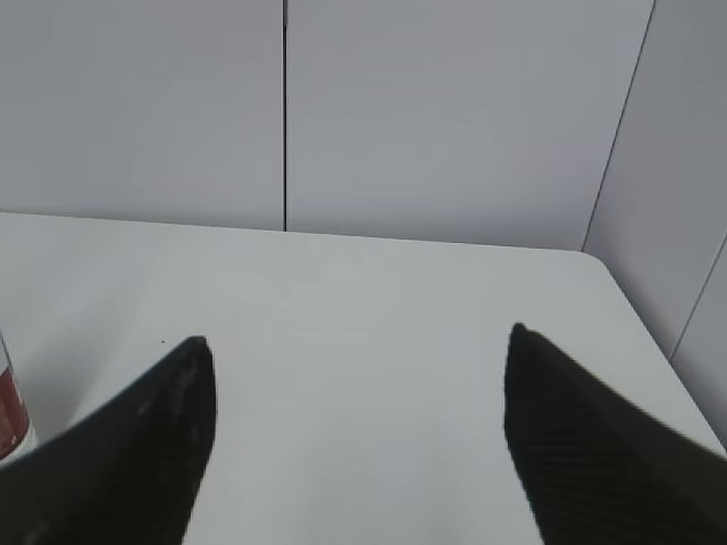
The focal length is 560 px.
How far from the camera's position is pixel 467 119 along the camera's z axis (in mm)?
627

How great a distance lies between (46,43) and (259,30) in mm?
221

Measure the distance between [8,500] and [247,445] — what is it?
0.355 meters

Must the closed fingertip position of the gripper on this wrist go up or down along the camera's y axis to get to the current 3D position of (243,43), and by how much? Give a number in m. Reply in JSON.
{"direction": "up", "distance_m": 0.238}

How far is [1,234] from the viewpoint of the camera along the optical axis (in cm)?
61.8

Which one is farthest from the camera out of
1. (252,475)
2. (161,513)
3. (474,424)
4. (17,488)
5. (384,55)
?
(384,55)

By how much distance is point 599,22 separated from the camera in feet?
1.908

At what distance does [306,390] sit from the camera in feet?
1.473

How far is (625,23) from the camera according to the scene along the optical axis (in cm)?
58.4

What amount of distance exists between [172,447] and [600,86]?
2.088 ft

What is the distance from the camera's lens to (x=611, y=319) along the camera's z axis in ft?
1.848

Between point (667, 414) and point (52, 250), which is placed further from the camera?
point (52, 250)

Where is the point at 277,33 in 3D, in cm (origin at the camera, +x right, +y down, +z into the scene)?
(-8.9, -22.1, 56.6)

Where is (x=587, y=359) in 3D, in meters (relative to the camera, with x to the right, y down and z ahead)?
(0.201, 0.097, 0.507)

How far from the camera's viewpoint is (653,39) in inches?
22.76

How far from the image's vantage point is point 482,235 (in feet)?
2.324

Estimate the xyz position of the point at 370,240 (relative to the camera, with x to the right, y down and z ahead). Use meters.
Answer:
(0.006, -0.014, 0.665)

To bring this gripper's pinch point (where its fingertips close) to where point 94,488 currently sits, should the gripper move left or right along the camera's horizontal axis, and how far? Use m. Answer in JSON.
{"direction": "left", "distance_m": 0.032}

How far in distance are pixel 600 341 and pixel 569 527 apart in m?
0.481

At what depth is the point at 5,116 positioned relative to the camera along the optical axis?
0.616m

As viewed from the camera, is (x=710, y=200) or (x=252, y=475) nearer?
(x=252, y=475)

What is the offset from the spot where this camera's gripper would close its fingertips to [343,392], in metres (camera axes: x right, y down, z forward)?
(-0.017, 0.088, 0.328)

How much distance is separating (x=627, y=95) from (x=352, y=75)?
0.308m

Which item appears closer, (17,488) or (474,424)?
(17,488)

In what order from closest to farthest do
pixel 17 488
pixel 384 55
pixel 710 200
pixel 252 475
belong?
pixel 17 488 < pixel 252 475 < pixel 710 200 < pixel 384 55

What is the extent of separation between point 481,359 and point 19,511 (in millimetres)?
462

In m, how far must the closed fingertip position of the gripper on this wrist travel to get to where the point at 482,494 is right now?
0.303
